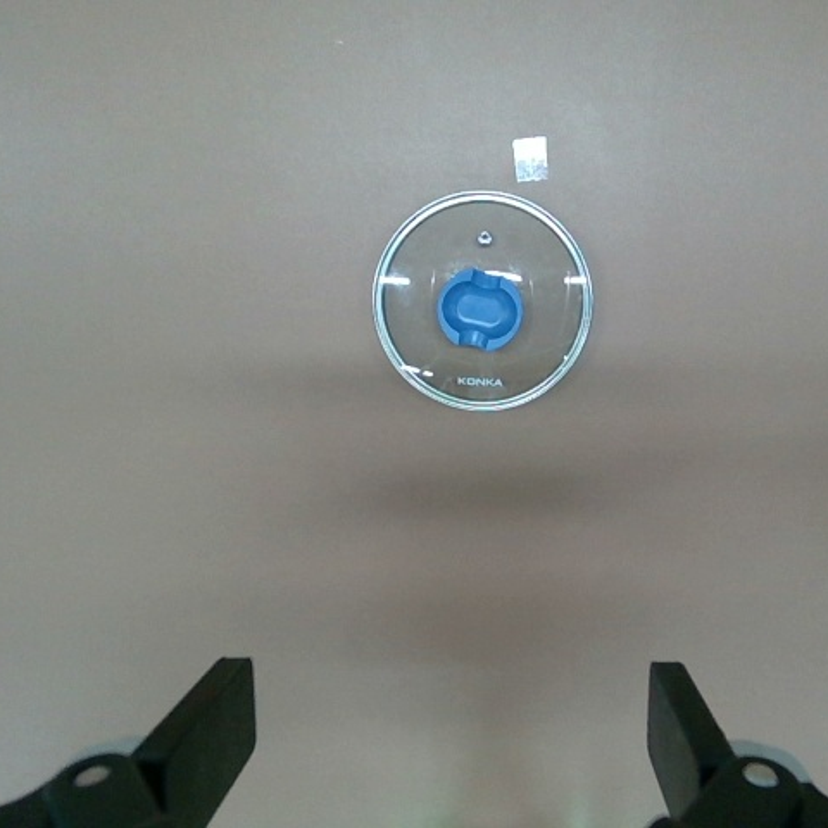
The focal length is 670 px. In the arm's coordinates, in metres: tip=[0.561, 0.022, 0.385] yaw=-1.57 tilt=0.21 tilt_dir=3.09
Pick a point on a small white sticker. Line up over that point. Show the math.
Small white sticker: pixel (532, 159)
Where the gripper would land: (487, 358)
Gap right in the picture ≈ 0.037 m
Gap up in the picture ≈ 0.150 m
Picture right, in the arm's axes = (cos(yaw), sin(yaw)) = (cos(-1.57), sin(-1.57)) = (0.001, -1.000)
Picture up, in the arm's axes = (-sin(yaw), cos(yaw)) = (1.000, 0.001)
Move = gap right × picture right + gap up × picture up = 0.037 × (0.001, -1.000) + 0.150 × (1.000, 0.001) = (0.150, -0.037) m
New position = tip + move = (0.561, 0.022) + (0.150, -0.037) = (0.711, -0.015) m
Distance to move = √(0.150² + (-0.037)²) = 0.154 m
Lined up before the move (within 0.02 m)? 0.154 ≥ 0.02, so no
